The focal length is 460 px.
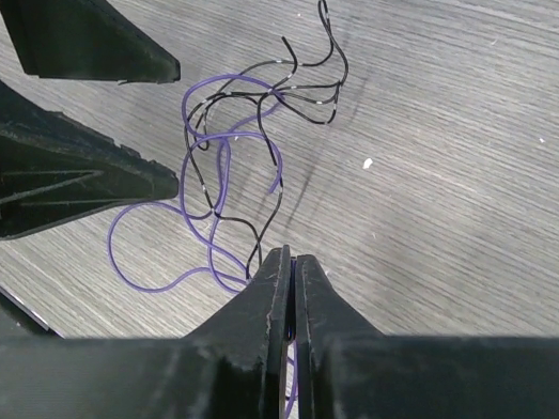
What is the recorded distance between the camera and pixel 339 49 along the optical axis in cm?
25.1

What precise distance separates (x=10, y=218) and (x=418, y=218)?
0.597 feet

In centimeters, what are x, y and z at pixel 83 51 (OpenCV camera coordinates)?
(-9.6, -7.8, 23.1)

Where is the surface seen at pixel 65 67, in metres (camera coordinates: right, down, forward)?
(-0.108, -0.072, 0.239)

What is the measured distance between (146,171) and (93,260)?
0.14 m

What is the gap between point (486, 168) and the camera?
0.21 m

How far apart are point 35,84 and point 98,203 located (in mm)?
196

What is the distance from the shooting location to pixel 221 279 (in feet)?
0.89

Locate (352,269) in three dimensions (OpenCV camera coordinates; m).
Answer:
(0.038, 0.031, 0.238)

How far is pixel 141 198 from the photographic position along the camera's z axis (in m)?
0.21

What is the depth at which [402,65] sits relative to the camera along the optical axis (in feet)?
0.77

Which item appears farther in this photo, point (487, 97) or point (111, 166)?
point (487, 97)

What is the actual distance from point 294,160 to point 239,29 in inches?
3.53

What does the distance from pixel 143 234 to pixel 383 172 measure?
155mm

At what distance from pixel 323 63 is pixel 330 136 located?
1.63 inches

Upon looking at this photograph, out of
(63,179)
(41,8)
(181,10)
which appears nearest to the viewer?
(63,179)

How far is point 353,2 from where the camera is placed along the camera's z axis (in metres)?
0.25

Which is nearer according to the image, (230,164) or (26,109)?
(26,109)

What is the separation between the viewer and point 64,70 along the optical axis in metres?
0.24

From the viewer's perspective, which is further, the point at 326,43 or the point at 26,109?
the point at 326,43

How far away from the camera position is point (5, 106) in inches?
5.95

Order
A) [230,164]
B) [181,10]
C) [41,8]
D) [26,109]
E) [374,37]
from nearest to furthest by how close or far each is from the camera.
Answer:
[26,109] < [41,8] < [374,37] < [230,164] < [181,10]

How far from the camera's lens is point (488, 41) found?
21.9 centimetres
